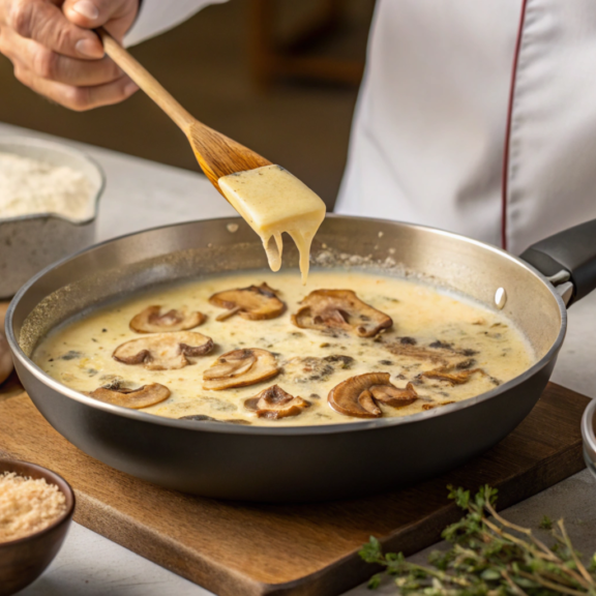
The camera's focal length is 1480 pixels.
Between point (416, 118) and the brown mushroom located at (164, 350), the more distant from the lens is point (416, 118).
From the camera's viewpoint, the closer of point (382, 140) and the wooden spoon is the wooden spoon.
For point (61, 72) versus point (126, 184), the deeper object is point (126, 184).
